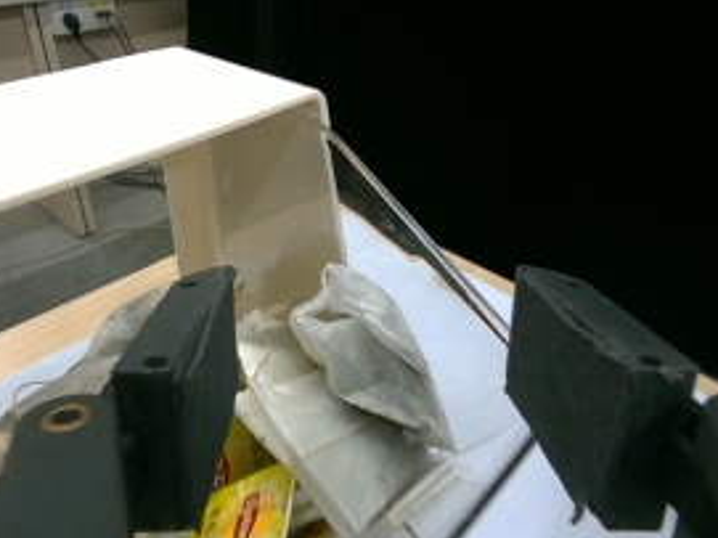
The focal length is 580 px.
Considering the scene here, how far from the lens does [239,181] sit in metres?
0.194

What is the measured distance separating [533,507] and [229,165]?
0.883 ft

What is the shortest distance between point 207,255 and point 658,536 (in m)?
0.297

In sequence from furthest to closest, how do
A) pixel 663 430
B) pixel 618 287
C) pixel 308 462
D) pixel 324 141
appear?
pixel 618 287 > pixel 324 141 > pixel 308 462 > pixel 663 430

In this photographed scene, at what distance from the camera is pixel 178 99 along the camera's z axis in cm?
14.8

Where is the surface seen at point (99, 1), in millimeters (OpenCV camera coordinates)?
(-658, -678, 1414)

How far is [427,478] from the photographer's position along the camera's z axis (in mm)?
141

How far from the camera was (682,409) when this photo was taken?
0.074m

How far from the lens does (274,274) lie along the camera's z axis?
0.659 feet

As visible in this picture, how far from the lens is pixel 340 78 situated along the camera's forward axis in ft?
4.421

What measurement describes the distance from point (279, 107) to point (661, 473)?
117mm

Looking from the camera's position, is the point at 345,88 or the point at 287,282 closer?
the point at 287,282

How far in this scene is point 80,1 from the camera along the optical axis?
54.51 inches

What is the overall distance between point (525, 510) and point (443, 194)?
0.984 meters

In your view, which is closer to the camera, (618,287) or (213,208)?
(213,208)

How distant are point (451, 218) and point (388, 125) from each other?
254mm

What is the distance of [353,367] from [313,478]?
2.9 centimetres

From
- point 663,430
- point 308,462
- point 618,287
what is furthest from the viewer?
point 618,287

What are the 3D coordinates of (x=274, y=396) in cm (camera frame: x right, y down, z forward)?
(-2.2, 3.2, 14.5)

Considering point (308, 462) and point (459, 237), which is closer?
point (308, 462)

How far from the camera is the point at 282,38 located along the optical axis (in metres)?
1.394

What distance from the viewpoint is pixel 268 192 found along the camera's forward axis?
187mm

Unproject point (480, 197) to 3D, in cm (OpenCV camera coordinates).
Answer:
(25.0, -14.8, 120.3)
